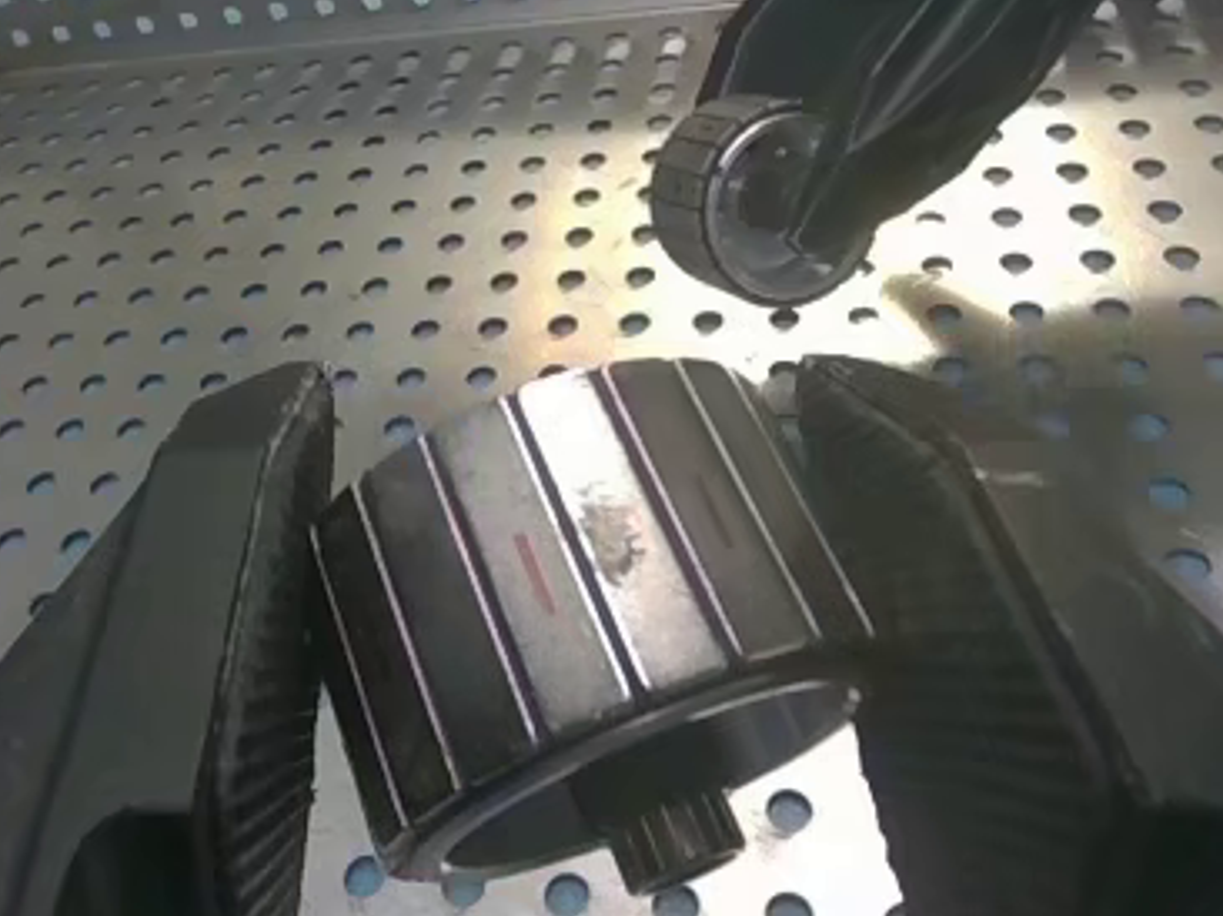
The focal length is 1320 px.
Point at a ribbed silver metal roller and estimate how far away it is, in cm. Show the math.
Pixel: (596, 616)
Edges: (348, 750), (820, 536)
Span in the image = sqrt((820 - 348)^2 + (750 - 536)^2) = 518 px
Physical span: about 3.4 cm
Distance from the camera = focal length * physical span / span in the image = 1320 * 3.4 / 518 = 8.7 cm
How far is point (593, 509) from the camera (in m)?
0.085
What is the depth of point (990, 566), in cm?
7.1
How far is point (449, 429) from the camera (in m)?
0.091
